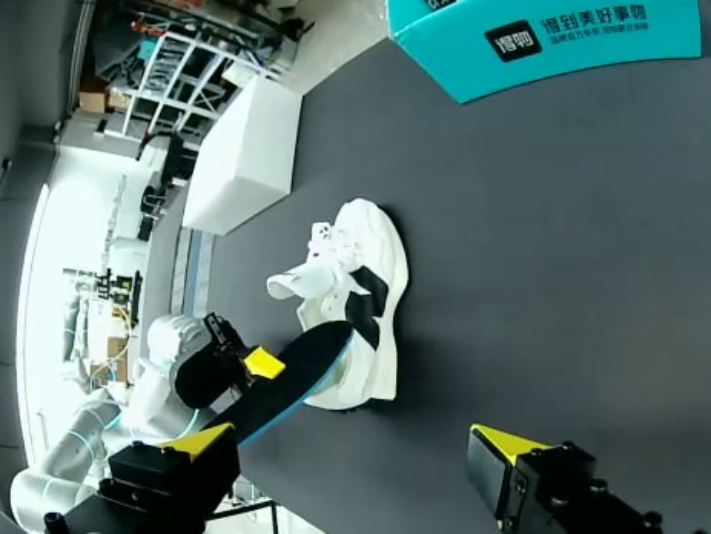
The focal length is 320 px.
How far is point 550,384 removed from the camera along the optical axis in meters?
0.268

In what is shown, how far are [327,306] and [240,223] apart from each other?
58.0 centimetres

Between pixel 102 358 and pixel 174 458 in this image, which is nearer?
pixel 174 458

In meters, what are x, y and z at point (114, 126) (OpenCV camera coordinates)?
(-3.601, -2.312, 3.565)

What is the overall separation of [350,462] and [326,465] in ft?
0.208

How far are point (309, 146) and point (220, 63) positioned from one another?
3.665m

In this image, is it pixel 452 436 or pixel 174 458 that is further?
pixel 452 436

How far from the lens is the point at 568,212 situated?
11.34 inches

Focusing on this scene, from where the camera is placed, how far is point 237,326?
779mm

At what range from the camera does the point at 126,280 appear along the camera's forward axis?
3.205 m

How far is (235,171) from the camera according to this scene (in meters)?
0.596

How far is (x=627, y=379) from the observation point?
211mm

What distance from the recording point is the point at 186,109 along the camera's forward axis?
3497 mm

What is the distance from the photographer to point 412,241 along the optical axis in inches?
17.07

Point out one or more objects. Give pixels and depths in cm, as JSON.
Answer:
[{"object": "shoe", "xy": [355, 296], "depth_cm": 39.3}]

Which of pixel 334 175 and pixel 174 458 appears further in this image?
pixel 334 175

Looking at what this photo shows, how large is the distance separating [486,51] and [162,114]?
4.913 metres

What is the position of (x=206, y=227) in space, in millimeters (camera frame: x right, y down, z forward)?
(-430, -125, 867)
